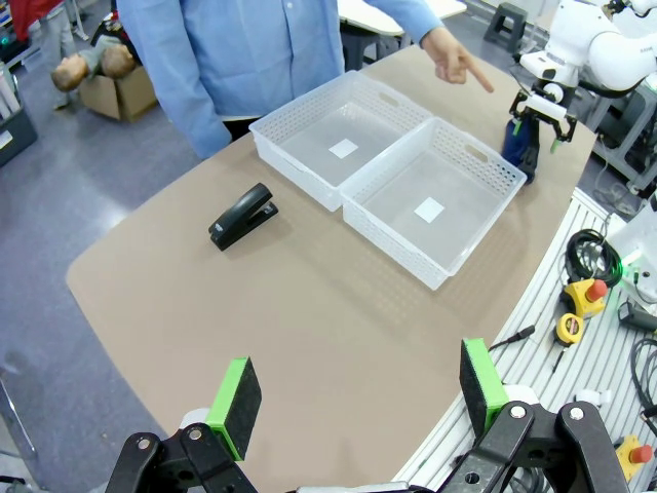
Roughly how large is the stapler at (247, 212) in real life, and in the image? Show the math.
Actual size ≈ 11.9 cm
Endpoints: (211, 240), (272, 194)
Size in the image = √((272 − 211)² + (240 − 194)²) = 76 px
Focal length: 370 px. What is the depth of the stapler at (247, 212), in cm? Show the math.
Distance from the camera = focal length × actual size ÷ size in the image = 370 × 11.9 ÷ 76 = 57.9 cm
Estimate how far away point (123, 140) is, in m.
1.997
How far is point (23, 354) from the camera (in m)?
1.277
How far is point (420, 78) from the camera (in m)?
0.874
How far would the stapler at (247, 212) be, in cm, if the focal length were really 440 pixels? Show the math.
Distance from the camera = focal length × actual size ÷ size in the image = 440 × 11.9 ÷ 76 = 68.9 cm
